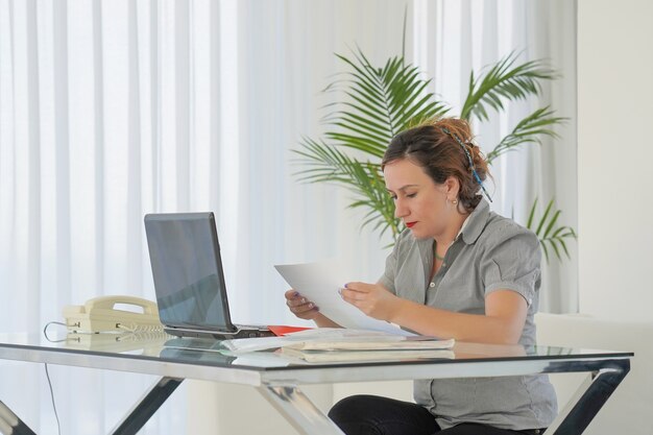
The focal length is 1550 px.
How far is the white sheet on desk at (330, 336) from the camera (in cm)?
230.1
